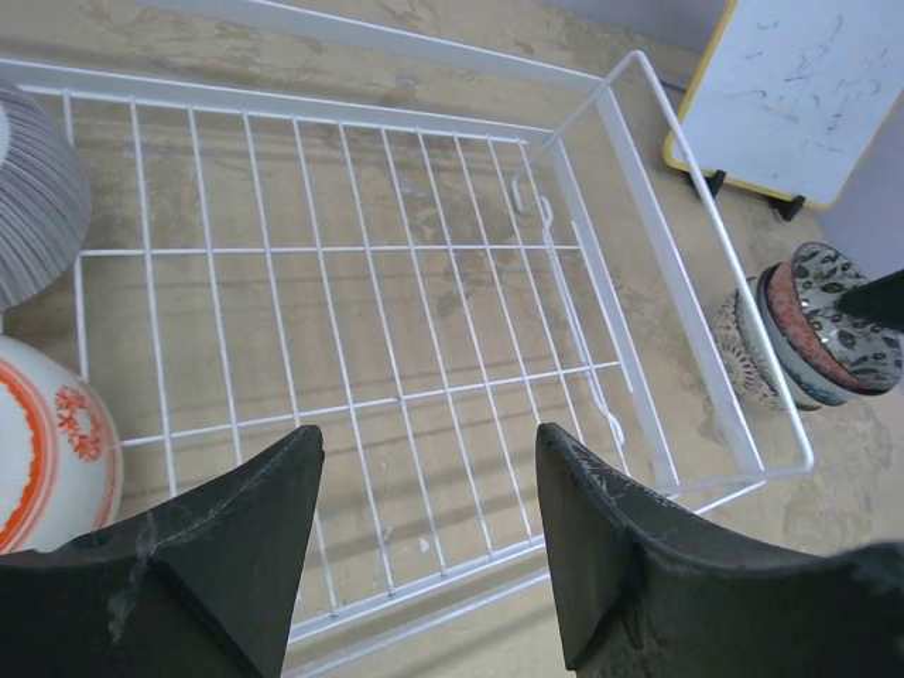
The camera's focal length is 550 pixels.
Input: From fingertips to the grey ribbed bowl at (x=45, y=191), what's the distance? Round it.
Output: About 7 inches
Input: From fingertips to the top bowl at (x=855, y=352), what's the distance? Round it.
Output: About 14 inches
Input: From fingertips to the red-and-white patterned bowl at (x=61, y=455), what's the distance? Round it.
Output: About 5 inches
